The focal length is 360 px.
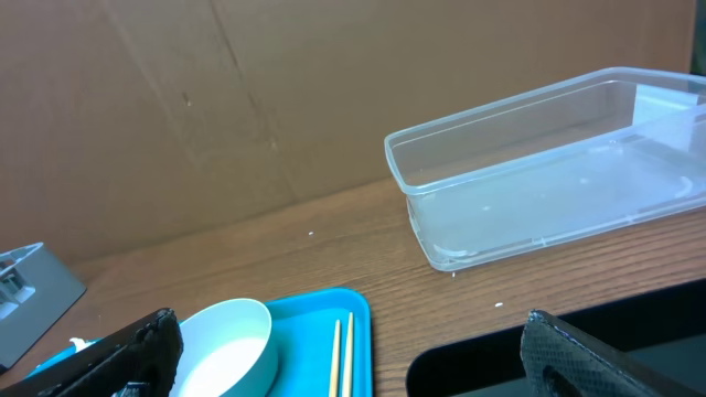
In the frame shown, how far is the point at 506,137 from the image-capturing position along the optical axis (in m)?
0.49

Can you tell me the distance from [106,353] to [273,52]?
54.5 centimetres

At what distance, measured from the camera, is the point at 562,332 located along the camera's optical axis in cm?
7.8

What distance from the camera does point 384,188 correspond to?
0.61 meters

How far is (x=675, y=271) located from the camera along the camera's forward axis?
294mm

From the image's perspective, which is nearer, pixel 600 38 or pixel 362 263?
pixel 362 263

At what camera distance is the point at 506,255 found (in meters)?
0.37

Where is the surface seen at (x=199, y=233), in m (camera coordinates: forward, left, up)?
(0.685, 0.289, -0.069)

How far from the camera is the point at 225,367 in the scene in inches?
13.58

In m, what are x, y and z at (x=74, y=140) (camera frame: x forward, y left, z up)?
(0.613, 0.476, 0.098)

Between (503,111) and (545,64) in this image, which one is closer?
(503,111)

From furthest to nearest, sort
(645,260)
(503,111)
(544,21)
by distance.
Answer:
(544,21), (503,111), (645,260)

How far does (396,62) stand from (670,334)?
1.499ft

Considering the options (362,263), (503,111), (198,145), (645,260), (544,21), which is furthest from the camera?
(198,145)

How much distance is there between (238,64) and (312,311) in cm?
39.4

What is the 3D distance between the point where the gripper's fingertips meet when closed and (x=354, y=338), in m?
0.25

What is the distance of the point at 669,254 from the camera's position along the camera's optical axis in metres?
0.31

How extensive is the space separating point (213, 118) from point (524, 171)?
483 mm

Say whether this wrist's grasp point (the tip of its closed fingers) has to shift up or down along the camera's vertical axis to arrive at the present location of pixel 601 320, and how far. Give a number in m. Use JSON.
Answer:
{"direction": "down", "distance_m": 0.049}

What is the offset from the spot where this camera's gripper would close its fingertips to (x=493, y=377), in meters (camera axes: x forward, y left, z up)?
(0.159, -0.103, -0.094)

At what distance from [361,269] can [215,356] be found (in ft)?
0.59

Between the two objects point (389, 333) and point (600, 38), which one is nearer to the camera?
point (389, 333)

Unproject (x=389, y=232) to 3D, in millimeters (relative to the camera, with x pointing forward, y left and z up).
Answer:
(482, -54, -47)

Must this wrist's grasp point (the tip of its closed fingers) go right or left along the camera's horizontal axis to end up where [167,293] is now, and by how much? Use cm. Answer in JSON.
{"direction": "left", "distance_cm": 26.6}

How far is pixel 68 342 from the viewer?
1.596 ft

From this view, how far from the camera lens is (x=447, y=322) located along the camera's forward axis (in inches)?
12.61

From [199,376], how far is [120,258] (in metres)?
0.47
